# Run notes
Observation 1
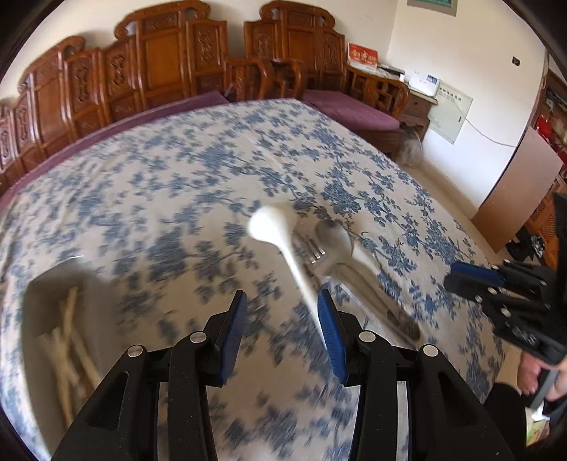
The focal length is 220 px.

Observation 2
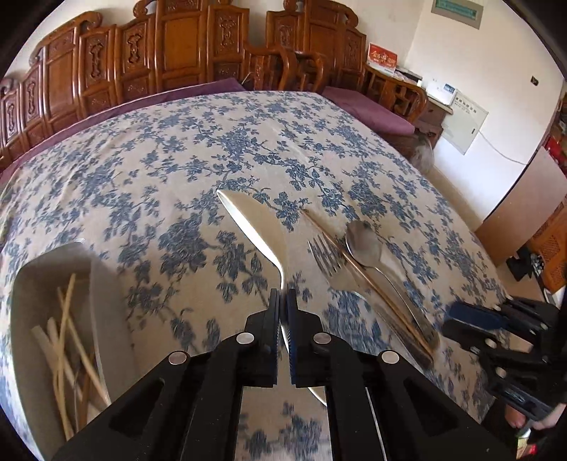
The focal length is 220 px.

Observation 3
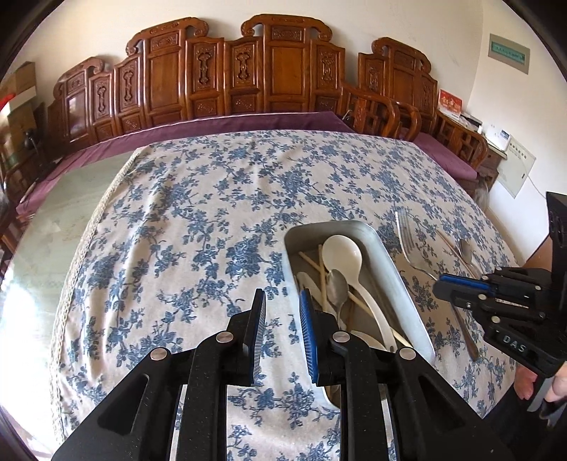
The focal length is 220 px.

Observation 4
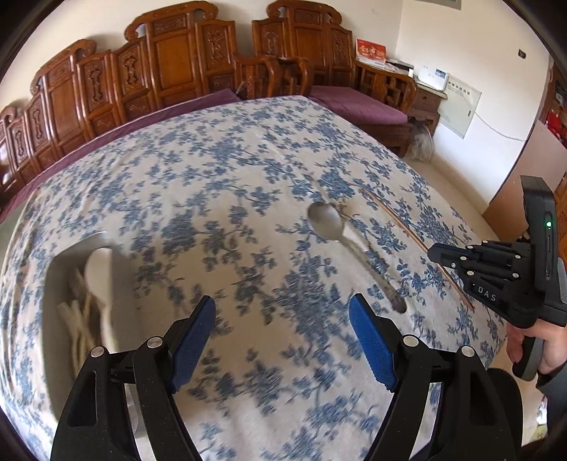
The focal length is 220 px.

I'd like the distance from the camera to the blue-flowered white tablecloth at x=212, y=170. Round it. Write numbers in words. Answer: thirteen inches
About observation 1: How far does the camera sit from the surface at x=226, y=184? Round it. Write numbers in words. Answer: eleven inches
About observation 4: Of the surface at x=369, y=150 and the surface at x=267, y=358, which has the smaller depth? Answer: the surface at x=267, y=358
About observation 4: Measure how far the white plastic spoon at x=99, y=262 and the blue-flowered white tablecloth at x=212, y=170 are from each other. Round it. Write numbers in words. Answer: nine inches
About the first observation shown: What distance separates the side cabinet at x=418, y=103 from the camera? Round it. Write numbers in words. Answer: forty-one inches
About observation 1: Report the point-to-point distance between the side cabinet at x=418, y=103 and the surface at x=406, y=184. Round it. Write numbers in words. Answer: fifty-one inches
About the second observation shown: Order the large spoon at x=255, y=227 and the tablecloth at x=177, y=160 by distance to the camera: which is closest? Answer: the large spoon
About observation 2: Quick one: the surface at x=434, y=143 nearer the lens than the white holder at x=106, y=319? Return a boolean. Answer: false
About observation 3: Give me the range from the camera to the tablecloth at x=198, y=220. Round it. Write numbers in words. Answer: thirteen inches
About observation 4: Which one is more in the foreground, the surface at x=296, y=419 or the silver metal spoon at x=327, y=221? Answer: the surface at x=296, y=419
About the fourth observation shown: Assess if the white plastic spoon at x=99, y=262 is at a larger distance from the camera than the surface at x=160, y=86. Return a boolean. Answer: false
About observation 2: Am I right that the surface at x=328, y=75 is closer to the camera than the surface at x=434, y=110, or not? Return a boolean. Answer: true
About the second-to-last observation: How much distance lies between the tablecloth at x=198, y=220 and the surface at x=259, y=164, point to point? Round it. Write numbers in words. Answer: eight inches
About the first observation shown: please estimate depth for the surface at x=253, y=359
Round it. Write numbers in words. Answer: six inches
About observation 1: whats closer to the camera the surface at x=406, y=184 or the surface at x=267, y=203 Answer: the surface at x=267, y=203
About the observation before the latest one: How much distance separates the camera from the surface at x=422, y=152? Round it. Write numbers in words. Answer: twenty-five inches
